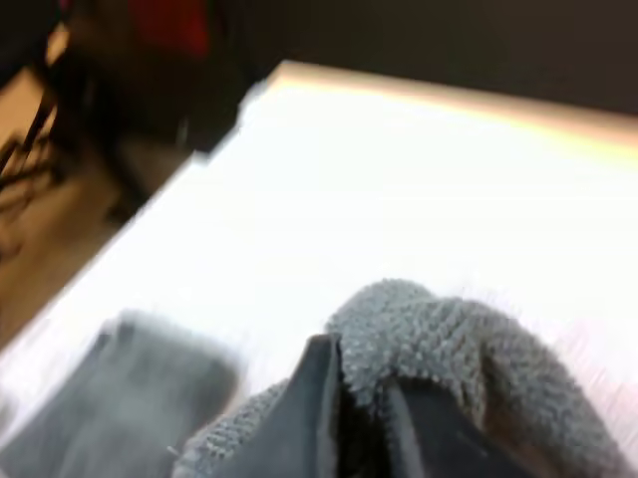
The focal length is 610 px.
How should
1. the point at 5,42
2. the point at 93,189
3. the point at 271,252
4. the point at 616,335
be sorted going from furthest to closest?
1. the point at 93,189
2. the point at 5,42
3. the point at 271,252
4. the point at 616,335

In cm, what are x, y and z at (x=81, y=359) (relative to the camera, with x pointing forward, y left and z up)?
(52.6, 21.0, -9.6)

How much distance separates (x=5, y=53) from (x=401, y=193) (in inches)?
38.55

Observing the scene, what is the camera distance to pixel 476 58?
2.032ft

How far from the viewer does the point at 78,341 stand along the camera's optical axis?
54.4cm

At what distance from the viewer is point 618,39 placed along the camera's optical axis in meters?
0.518

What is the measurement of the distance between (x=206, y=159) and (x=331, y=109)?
0.148m

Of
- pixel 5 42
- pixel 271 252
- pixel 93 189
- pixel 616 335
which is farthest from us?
pixel 93 189

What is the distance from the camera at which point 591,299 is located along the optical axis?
16.26 inches

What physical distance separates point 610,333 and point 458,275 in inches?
4.37

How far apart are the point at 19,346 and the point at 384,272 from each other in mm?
348

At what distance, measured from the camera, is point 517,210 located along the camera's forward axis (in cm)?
47.8

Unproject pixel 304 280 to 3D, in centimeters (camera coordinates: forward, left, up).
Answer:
(50.5, 1.8, -2.7)

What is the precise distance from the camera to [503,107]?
569 millimetres

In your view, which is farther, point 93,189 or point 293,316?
point 93,189

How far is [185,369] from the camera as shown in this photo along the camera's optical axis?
480mm

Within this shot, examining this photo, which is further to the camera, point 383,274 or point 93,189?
point 93,189

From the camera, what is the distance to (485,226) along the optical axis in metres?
0.478

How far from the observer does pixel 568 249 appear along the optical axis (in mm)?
442

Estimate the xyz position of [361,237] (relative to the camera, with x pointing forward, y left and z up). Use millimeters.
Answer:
(514, -30, 9)

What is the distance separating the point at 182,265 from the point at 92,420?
0.157 m

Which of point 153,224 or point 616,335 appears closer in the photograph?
point 616,335

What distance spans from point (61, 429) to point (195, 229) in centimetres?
21.2
